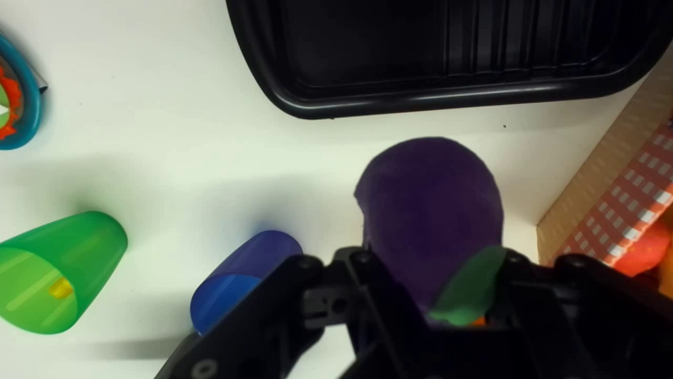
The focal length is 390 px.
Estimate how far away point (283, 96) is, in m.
0.251
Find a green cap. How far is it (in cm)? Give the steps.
Pixel: (464, 303)
Endpoints: (448, 322), (504, 248)
Span in pixels = √((504 - 448)² + (322 - 248)²) = 93 px
Actual span ≈ 3.1 cm
Distance from the camera = focal length × actual span / span in pixels = 390 × 3.1 / 93 = 13.0 cm
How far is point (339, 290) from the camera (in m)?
0.119
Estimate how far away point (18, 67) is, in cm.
28.2
